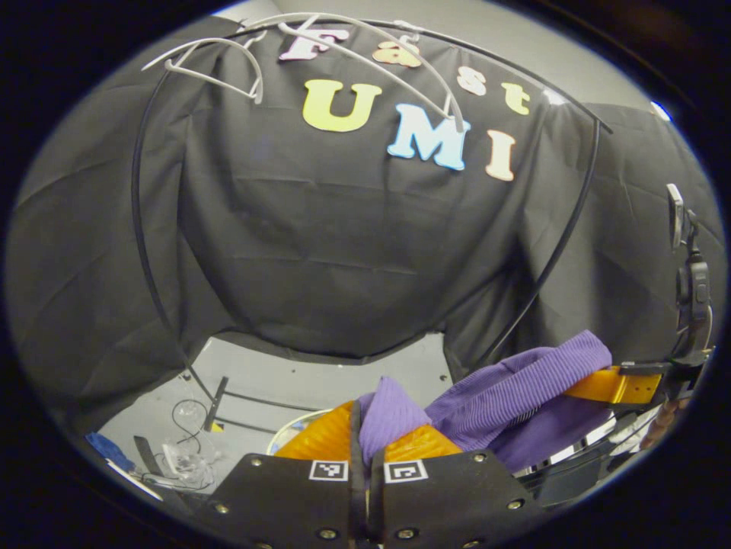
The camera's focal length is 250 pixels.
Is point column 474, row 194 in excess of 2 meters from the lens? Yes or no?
No.

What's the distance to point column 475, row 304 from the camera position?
That's 121 centimeters.

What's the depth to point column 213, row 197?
It's 82 centimeters away.

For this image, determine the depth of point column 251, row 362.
Somewhere near 113 centimeters.

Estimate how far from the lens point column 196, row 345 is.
Depth: 105 centimeters.

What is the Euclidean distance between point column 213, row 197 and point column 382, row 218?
~71 centimeters

